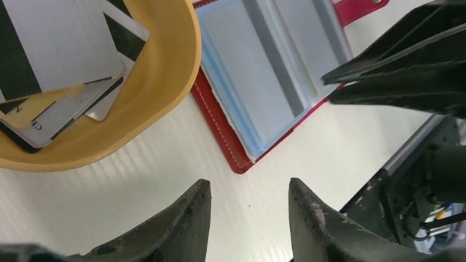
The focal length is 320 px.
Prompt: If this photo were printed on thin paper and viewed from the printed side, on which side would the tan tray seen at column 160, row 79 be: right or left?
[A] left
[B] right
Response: A

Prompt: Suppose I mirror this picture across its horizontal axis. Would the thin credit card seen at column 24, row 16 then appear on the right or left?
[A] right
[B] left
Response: B

